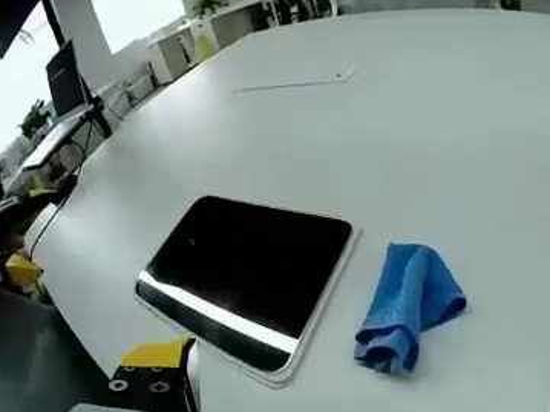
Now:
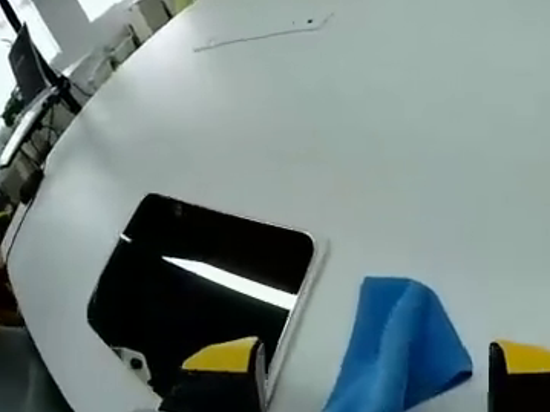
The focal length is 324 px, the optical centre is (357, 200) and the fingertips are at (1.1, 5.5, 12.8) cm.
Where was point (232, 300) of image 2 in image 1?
[281, 271]
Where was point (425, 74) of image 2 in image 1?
[431, 118]
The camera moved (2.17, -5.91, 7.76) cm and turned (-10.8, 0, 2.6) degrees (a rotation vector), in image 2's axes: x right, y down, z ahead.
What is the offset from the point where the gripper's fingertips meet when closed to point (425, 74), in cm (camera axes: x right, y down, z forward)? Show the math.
In image 1: (431, 118)
Lens distortion: too large to triangulate
Depth: about 30.8 cm
Right of the camera: about 6.9 cm
Down from the camera: about -13.0 cm
Offset = (right, down, depth) - fingertips = (6.9, -13.0, 30.8) - (1.1, 5.5, 12.8) = (5.8, -18.5, 18.0) cm
If I closed now, would that point be between the fingertips? no
